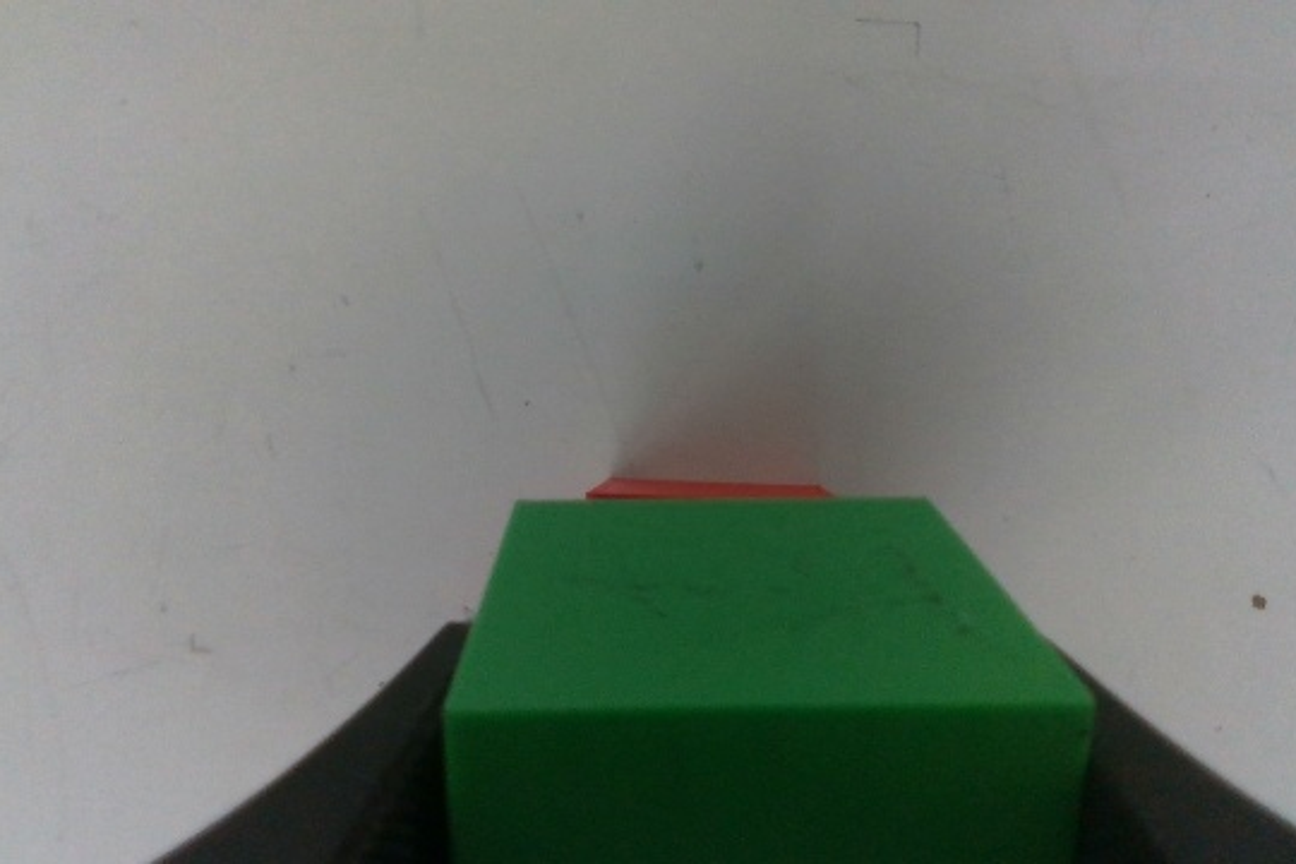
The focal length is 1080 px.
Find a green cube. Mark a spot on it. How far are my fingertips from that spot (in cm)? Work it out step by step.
Where the fingertips would meet: pixel (733, 719), depth ~ 11.9 cm
Green cube: pixel (764, 685), depth ~ 10.6 cm
Forward = object depth - fingertip depth = 10.6 - 11.9 = -1.3 cm
Right of the fingertips ~ 0.2 cm
Down from the fingertips ~ -0.7 cm
Total distance = sqrt(forward**2 + right**2 + down**2) = sqrt((-1.3)**2 + 0.2**2 + (-0.7)**2) = 1.5 cm
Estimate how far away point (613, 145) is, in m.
0.24
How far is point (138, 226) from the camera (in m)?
0.24
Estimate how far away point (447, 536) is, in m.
0.24
